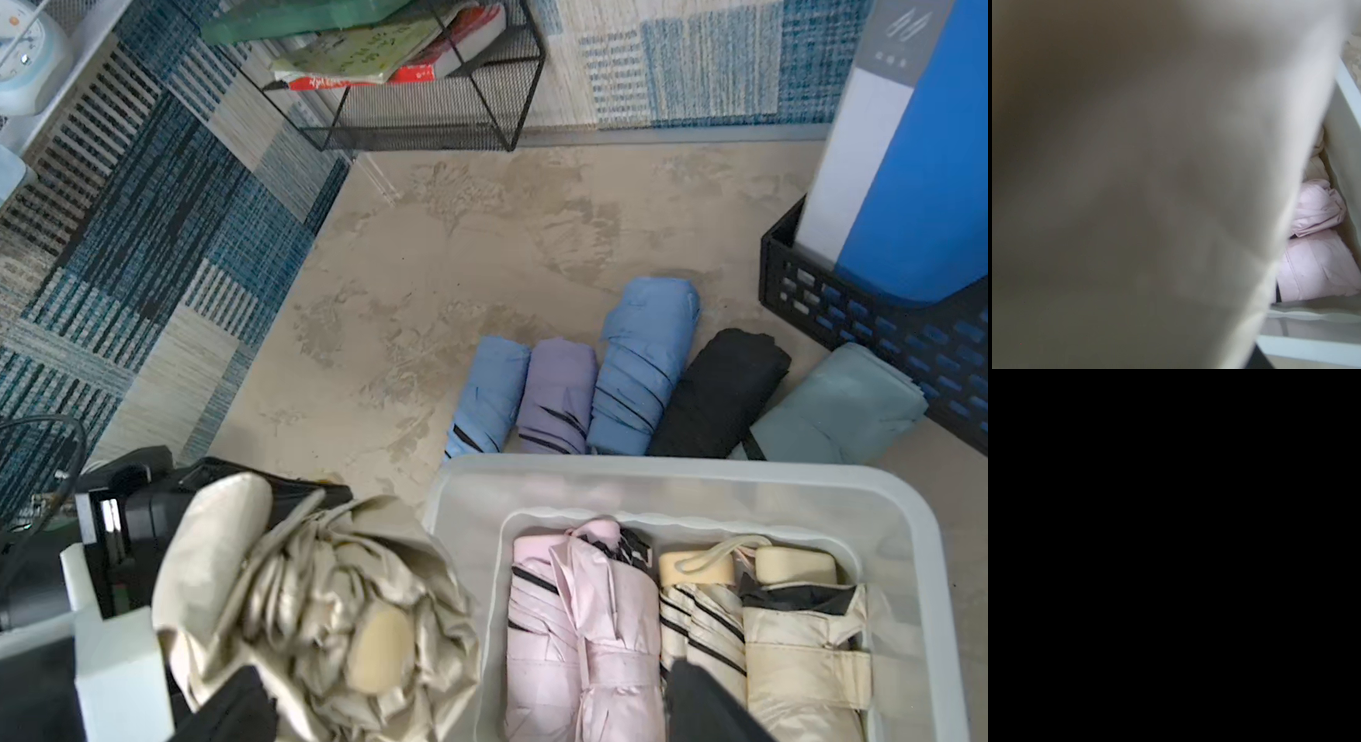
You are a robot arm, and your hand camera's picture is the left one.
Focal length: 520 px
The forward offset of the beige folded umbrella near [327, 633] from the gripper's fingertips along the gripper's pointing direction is 1.6 inches.
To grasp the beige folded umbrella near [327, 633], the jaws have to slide left.
